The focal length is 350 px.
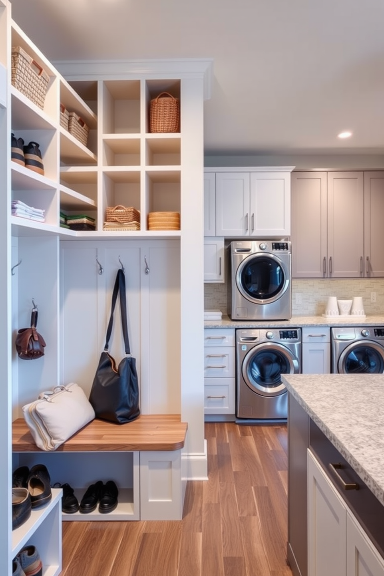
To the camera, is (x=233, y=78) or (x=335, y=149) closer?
(x=233, y=78)

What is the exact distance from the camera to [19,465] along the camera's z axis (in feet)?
6.93

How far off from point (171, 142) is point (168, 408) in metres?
1.71

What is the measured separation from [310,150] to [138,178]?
7.53ft

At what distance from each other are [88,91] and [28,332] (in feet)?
5.22

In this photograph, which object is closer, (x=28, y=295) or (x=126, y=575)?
(x=126, y=575)

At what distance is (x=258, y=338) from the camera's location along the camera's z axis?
3240 mm

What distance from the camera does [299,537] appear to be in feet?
4.74

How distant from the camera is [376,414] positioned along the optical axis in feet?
3.78

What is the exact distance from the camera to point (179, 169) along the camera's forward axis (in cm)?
217

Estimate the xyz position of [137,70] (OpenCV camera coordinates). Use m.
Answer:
(-0.33, -1.32, 2.17)

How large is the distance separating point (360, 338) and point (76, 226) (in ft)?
8.77

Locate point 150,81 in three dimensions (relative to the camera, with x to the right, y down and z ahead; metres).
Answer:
(-0.25, -1.28, 2.20)

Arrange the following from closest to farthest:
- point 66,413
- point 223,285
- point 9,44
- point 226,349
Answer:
point 9,44, point 66,413, point 226,349, point 223,285

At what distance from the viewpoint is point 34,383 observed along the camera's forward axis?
2.06 metres

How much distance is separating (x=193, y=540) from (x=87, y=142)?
246 centimetres

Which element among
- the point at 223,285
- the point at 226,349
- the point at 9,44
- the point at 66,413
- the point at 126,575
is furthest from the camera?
the point at 223,285

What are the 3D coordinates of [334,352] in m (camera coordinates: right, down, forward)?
(1.33, 0.60, 3.29)

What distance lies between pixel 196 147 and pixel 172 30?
1.96 feet

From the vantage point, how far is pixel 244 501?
2124 millimetres

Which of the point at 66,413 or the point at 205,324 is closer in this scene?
the point at 66,413

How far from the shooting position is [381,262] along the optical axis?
12.0 ft

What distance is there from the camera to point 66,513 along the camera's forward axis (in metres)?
1.97
